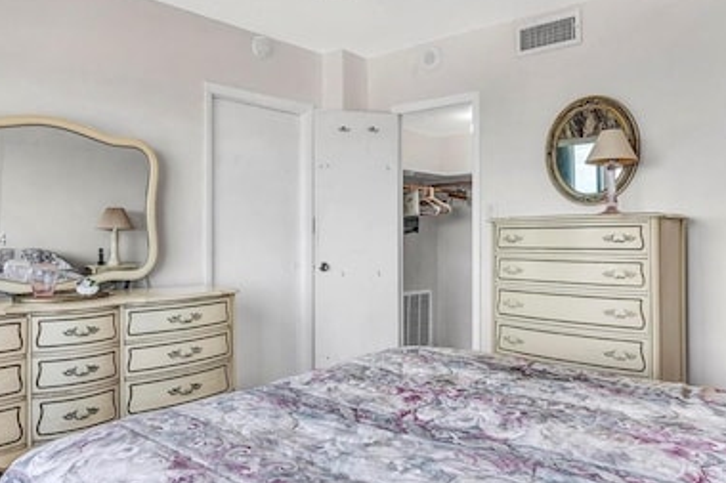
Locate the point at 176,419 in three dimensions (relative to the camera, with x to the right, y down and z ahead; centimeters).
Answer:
(-43, 41, 134)

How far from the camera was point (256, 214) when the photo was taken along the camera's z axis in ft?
12.8

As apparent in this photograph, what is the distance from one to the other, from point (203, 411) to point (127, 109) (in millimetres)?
2370

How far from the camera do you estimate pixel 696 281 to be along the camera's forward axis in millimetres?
2951

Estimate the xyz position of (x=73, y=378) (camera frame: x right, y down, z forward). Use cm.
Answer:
(-126, 60, 254)

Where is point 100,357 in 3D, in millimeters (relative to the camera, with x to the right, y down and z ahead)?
(-1180, 525, 2633)

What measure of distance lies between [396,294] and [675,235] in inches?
72.8

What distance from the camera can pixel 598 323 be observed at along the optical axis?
283 cm

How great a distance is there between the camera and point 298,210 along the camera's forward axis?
163 inches

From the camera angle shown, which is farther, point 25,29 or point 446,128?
point 446,128

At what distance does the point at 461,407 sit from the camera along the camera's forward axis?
1406 mm

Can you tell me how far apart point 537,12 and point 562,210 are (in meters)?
1.22

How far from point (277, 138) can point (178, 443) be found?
3081mm

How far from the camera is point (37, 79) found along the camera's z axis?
2.93 metres

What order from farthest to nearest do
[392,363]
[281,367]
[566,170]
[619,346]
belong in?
[281,367] → [566,170] → [619,346] → [392,363]

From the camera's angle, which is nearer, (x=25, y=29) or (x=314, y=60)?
(x=25, y=29)

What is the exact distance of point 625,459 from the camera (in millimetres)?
1092

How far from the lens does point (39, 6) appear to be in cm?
294

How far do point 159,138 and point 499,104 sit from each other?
82.4 inches

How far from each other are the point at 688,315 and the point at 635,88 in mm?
1253

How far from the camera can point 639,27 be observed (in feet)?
10.3

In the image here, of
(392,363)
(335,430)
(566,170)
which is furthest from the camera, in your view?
(566,170)
